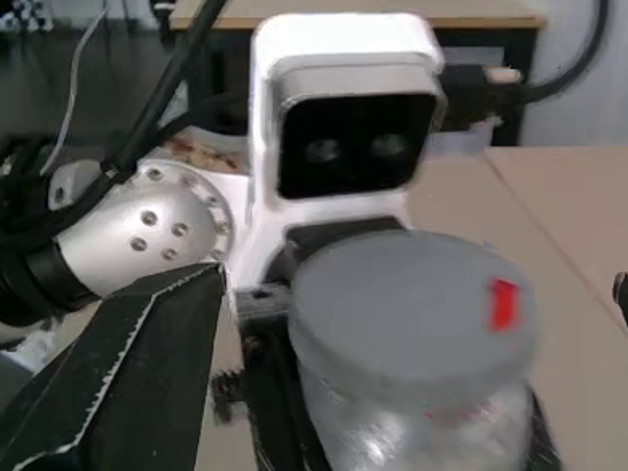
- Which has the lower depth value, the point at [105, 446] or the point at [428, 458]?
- The point at [105, 446].
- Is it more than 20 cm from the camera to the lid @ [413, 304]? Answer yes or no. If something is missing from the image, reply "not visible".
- No.
